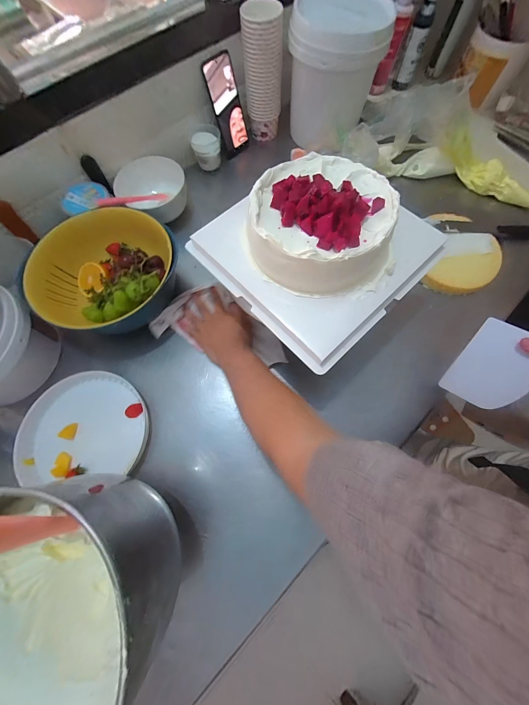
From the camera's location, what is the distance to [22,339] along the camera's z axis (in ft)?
1.256

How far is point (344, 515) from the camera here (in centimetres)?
17.6

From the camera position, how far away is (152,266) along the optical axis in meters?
0.475

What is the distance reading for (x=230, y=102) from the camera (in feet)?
1.829

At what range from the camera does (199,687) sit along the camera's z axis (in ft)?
1.040

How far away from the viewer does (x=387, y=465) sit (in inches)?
7.21

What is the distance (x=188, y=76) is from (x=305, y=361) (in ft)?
2.162

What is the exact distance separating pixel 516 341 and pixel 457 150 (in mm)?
486

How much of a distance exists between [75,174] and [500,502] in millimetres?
753

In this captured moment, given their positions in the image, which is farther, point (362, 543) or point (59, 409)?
point (59, 409)

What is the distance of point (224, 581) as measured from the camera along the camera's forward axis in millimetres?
342

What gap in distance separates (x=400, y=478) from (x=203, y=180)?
725 mm

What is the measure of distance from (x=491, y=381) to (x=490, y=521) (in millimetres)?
336

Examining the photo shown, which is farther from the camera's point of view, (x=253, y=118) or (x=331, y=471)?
(x=253, y=118)

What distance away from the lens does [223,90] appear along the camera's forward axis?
534 mm

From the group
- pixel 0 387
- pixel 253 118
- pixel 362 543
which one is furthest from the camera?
pixel 253 118

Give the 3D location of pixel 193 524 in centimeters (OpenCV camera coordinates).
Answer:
(-10.8, 26.1, 36.3)

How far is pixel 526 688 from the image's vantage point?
0.092 metres

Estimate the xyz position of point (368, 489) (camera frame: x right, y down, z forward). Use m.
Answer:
(0.075, 0.099, 0.173)

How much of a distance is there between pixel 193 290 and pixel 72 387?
0.282 m

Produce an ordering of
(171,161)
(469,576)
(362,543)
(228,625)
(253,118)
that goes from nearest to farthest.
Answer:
(469,576) → (362,543) → (228,625) → (171,161) → (253,118)

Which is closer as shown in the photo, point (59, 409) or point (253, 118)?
point (59, 409)

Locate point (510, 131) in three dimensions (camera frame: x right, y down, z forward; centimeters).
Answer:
(63.3, -57.0, 61.4)
